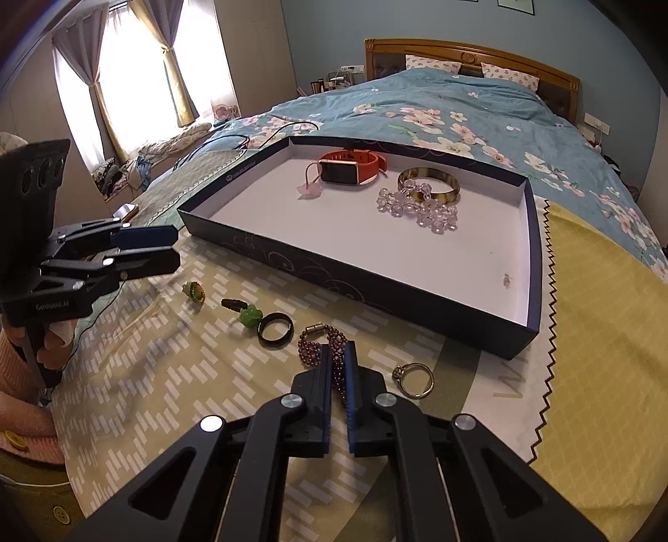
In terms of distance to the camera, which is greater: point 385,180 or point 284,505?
point 385,180

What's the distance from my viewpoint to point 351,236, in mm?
about 193 mm

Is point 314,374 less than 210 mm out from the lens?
yes

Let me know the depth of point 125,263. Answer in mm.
about 119 mm

